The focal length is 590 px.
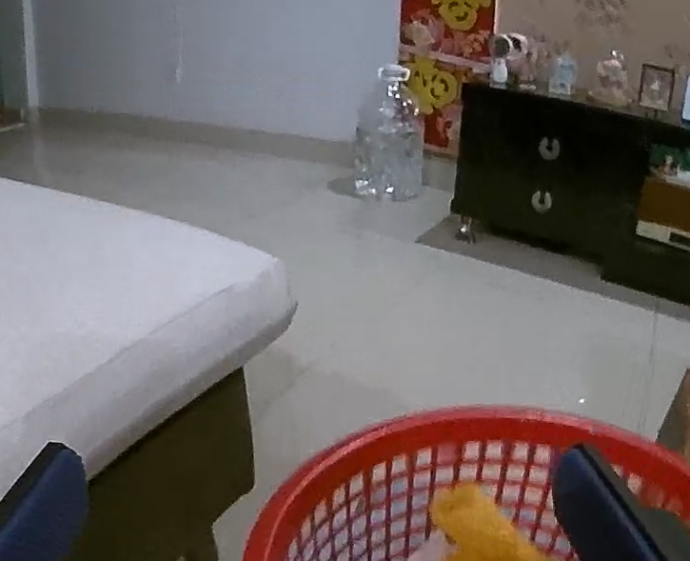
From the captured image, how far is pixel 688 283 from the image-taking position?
134.5 centimetres

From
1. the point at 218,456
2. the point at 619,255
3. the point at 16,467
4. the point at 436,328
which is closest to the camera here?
the point at 16,467

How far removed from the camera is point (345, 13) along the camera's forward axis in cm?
201.7

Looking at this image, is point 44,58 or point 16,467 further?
point 44,58

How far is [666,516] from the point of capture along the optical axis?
8.4cm

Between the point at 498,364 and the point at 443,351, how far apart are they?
0.112 metres

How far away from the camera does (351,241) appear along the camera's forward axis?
5.340 feet

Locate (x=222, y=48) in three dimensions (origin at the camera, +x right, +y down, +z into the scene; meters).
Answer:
(-0.517, -0.997, 2.353)

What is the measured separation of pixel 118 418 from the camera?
0.367 m

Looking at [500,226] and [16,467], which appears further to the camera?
[500,226]

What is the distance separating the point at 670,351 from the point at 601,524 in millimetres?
1277

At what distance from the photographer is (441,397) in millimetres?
1035

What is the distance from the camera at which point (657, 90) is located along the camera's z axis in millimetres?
1290

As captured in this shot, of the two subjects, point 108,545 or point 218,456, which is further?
point 218,456

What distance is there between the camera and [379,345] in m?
1.182

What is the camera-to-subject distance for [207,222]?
1.740 meters

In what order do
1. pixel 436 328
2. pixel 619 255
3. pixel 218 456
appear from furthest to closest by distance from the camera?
pixel 619 255, pixel 436 328, pixel 218 456

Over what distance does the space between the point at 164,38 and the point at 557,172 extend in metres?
1.934

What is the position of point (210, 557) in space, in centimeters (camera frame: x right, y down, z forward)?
(-16.3, 34.3, 66.0)

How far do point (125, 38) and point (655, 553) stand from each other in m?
3.038

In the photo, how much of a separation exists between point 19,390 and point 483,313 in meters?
1.105

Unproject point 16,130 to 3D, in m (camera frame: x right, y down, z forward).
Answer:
(-1.940, -0.906, 3.038)

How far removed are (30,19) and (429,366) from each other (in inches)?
126.97
